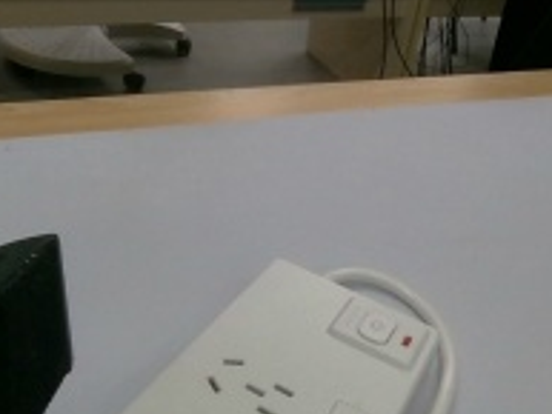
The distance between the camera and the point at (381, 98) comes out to fifty-eight centimetres.
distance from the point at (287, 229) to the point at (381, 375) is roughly thirteen centimetres
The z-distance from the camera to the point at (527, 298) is thirty-four centimetres.
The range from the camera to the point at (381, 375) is twenty-five centimetres.
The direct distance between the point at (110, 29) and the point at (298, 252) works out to one hundred ninety-three centimetres.
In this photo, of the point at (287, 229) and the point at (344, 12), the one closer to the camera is the point at (287, 229).
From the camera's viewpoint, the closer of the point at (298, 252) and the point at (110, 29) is the point at (298, 252).
